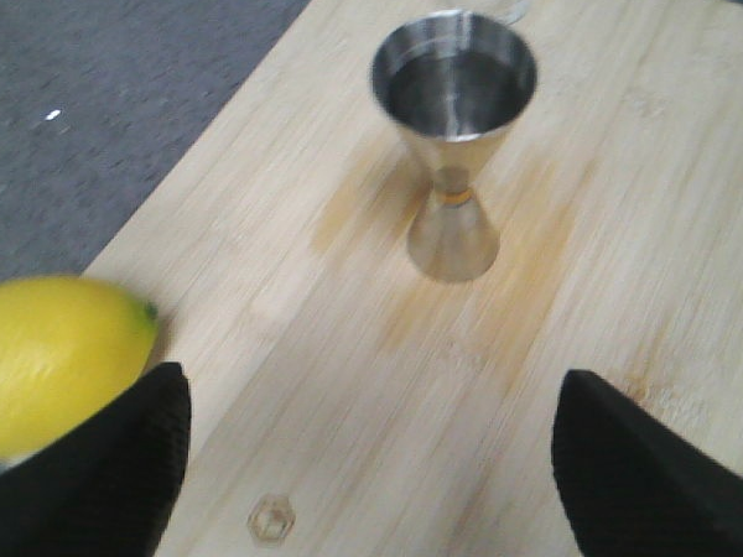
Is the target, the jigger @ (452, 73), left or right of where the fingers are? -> Right.
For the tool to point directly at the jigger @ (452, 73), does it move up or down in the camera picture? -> I'd say up.
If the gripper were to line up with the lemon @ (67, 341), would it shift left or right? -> Left, judging by the image.
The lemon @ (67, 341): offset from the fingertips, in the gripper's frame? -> Go 10.3 cm to the left, 3.5 cm down and 8.6 cm forward.
